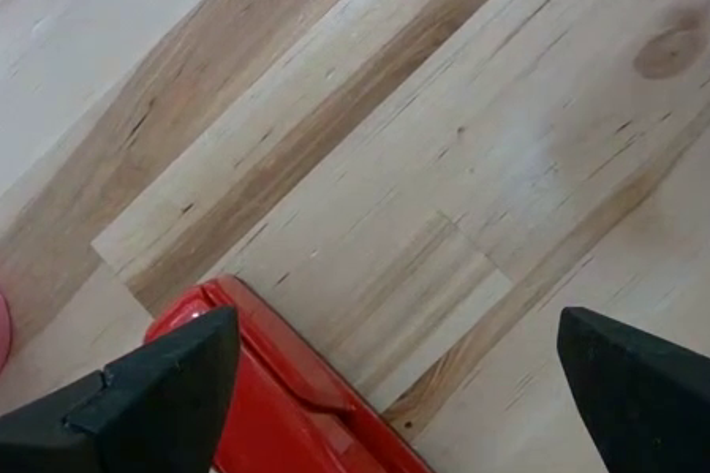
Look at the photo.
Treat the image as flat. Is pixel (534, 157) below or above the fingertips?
In the image, pixel (534, 157) is above the fingertips.
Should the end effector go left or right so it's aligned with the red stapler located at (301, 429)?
For the red stapler located at (301, 429), it's left.
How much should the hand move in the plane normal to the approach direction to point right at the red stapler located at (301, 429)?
You'd move 0.025 m to the left and 0.047 m down.
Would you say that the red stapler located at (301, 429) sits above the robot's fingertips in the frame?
No.
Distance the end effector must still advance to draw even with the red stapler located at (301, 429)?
0.026 m in the pointing direction.
